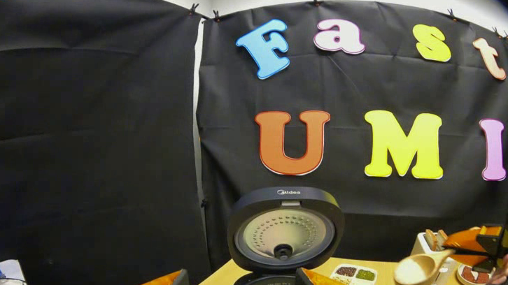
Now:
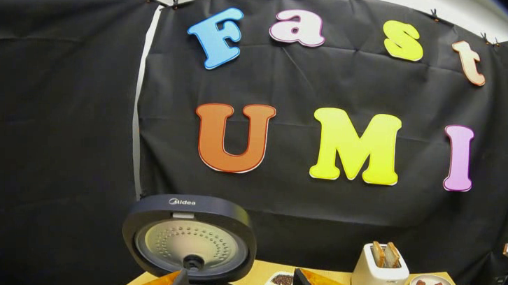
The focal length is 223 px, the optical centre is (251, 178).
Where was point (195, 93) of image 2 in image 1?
[252, 102]
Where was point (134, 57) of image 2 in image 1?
[187, 69]
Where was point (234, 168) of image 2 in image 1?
[295, 171]
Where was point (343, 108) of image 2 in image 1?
[389, 110]
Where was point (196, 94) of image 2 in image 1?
[253, 103]
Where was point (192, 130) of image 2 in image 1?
[252, 137]
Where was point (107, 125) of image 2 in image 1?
[169, 134]
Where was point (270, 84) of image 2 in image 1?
[321, 91]
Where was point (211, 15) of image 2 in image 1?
[256, 26]
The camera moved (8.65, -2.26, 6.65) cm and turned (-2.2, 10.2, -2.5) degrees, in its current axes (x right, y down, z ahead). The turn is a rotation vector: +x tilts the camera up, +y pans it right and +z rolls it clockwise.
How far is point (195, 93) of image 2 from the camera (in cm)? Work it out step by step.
In image 1: (252, 102)
Lens distortion: too large to triangulate
Depth by eye ~ 84.2 cm
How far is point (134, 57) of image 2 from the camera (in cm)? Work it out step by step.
In image 1: (187, 69)
Lens distortion: too large to triangulate
Depth by eye ~ 75.2 cm
